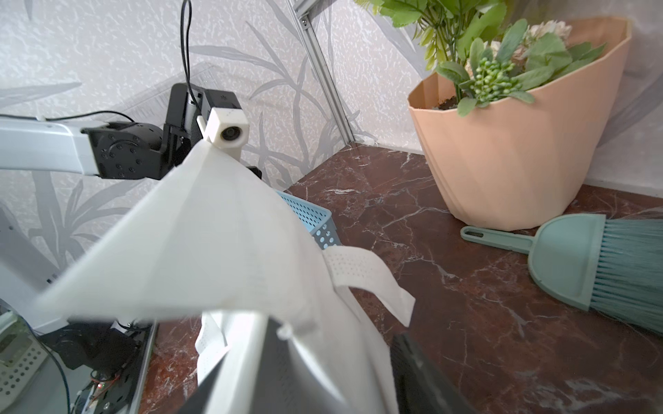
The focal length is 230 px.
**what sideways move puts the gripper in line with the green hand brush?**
279mm right.

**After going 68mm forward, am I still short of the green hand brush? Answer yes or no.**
Yes.

